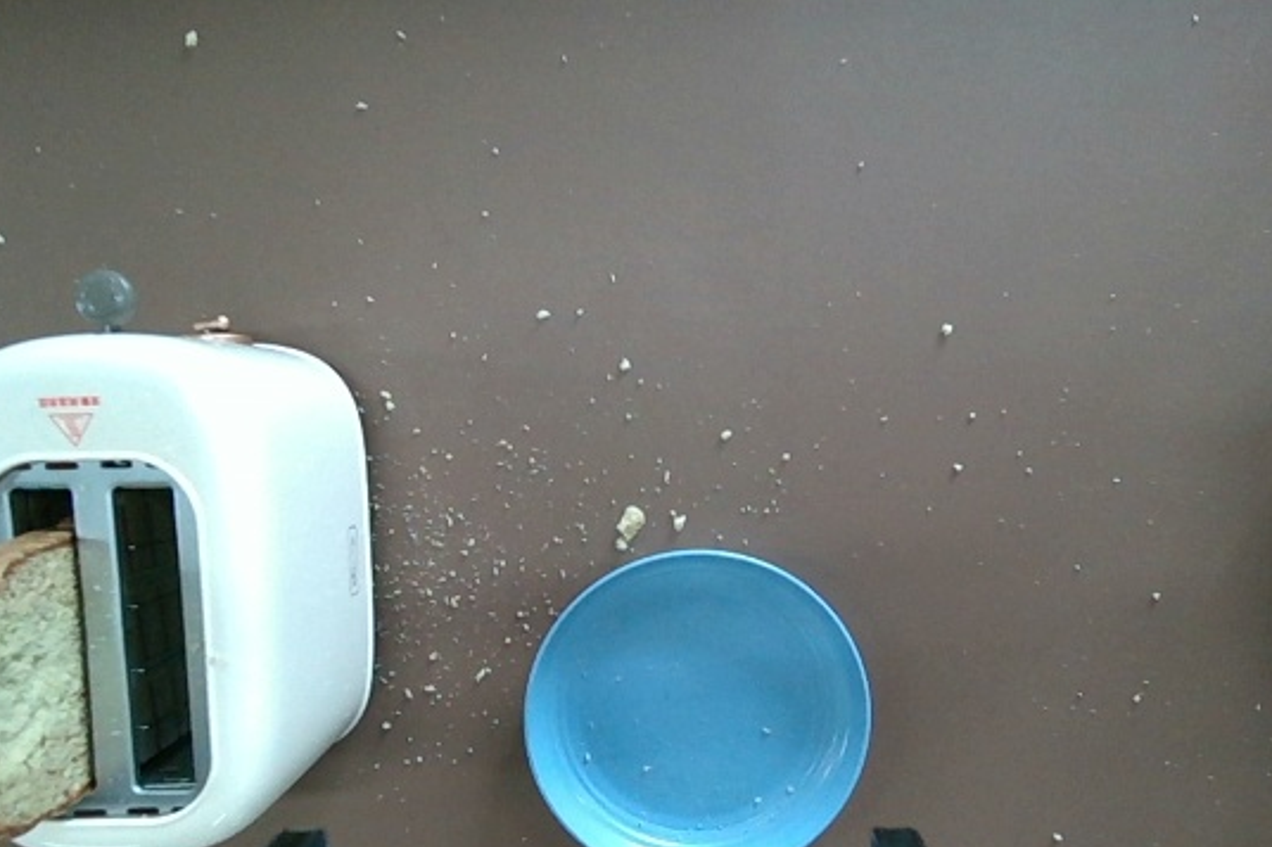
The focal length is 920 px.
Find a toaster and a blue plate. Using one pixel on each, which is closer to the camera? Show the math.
Toaster: pixel (202, 456), depth ≈ 36.5 cm
Blue plate: pixel (696, 693), depth ≈ 54.0 cm
Compare the depths: 36.5 < 54.0
Closer: toaster
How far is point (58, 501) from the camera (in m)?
0.386
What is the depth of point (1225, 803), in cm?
56.1
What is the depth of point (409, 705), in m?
0.542
